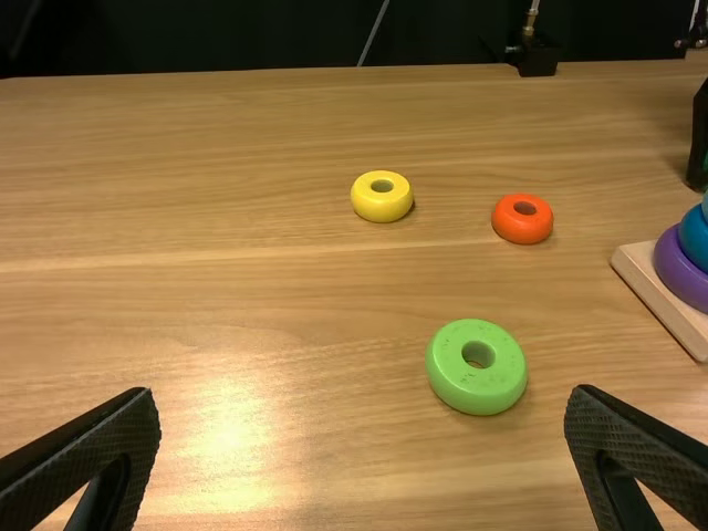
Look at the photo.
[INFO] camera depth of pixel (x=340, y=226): 33.0 centimetres
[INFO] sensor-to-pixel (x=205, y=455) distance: 20.7 centimetres
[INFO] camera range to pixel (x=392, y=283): 28.8 centimetres
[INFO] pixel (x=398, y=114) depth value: 46.6 centimetres
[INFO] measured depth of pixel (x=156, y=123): 45.3 centimetres
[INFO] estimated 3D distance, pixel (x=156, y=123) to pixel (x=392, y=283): 32.9 centimetres
